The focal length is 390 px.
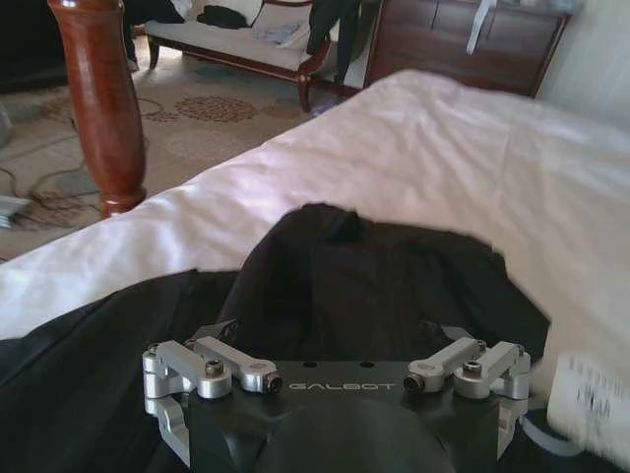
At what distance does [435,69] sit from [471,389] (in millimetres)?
2889

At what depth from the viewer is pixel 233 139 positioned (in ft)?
7.521

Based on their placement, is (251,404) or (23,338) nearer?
(251,404)

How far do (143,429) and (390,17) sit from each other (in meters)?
2.962

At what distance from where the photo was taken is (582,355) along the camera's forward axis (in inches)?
15.08

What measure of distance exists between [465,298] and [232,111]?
2630 millimetres

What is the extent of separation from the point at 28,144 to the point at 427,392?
2324 millimetres

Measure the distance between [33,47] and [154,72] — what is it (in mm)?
859

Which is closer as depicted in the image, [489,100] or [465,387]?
[465,387]

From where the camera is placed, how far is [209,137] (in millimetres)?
2274

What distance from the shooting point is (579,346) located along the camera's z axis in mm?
392

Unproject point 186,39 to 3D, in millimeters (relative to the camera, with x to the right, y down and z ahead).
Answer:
(-1005, -1630, 3133)

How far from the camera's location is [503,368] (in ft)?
0.436

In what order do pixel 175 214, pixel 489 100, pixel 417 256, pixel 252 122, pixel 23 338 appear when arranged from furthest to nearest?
pixel 252 122 > pixel 489 100 > pixel 175 214 > pixel 417 256 > pixel 23 338

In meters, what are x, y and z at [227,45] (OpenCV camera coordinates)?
(-0.637, -1.509, 2.993)

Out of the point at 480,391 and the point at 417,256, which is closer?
the point at 480,391

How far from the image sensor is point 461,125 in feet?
3.175

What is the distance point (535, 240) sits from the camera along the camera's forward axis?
0.538 m

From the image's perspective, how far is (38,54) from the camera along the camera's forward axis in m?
2.601

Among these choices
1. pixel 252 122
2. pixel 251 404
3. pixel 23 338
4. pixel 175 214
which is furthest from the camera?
pixel 252 122

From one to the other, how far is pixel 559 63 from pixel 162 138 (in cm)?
271.5

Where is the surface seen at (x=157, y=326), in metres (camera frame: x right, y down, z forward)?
(-0.109, 0.062, 0.276)

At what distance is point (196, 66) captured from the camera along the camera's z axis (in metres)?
3.569
